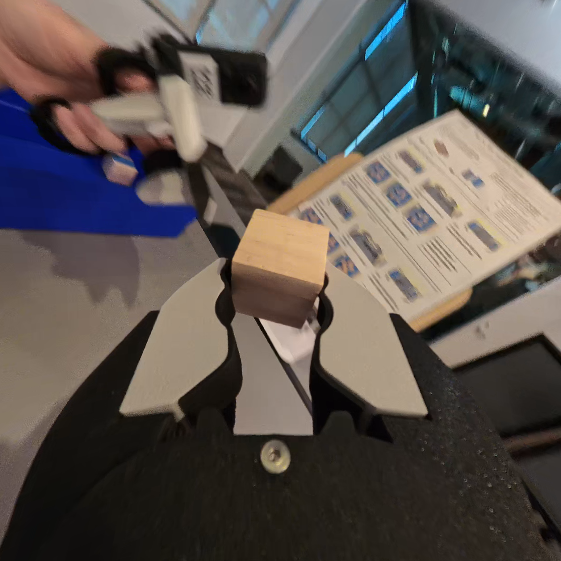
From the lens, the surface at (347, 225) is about 45.3 cm away.
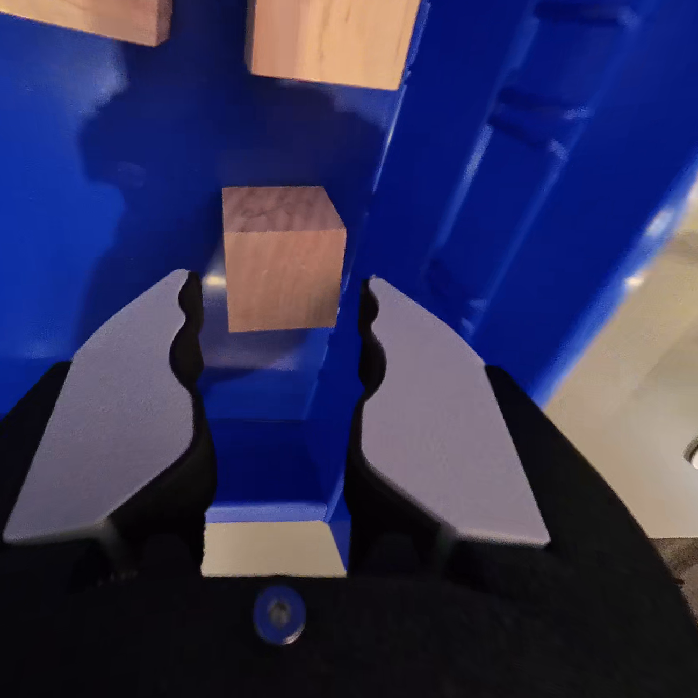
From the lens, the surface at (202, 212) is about 15.6 cm away.
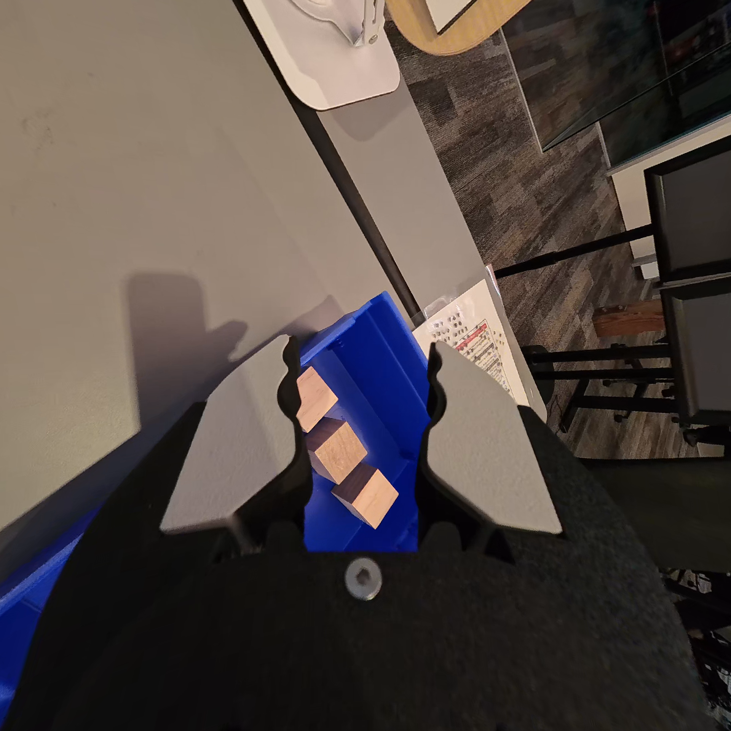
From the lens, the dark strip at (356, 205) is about 32.9 cm away.
